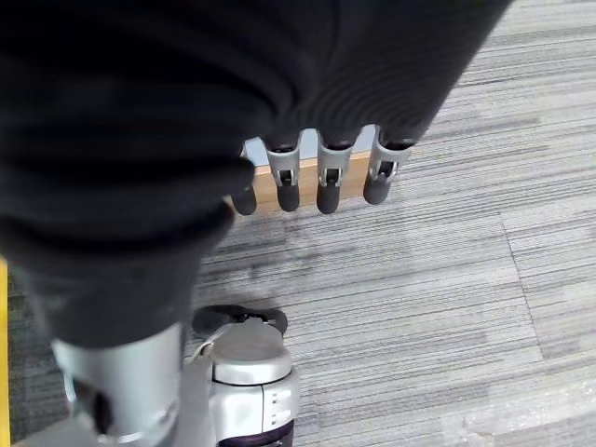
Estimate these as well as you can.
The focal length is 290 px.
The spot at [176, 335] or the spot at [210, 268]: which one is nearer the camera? Closer: the spot at [176, 335]
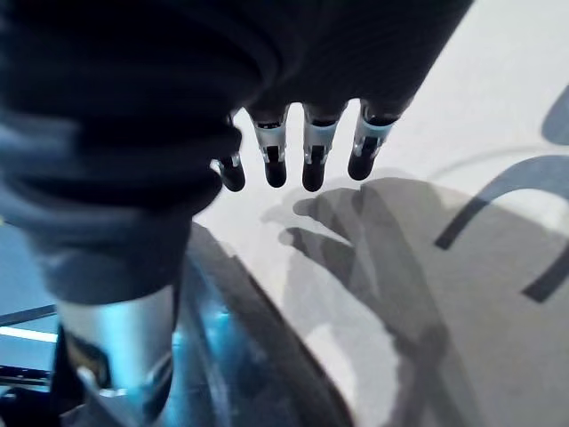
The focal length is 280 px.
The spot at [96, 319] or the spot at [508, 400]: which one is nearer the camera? Closer: the spot at [96, 319]
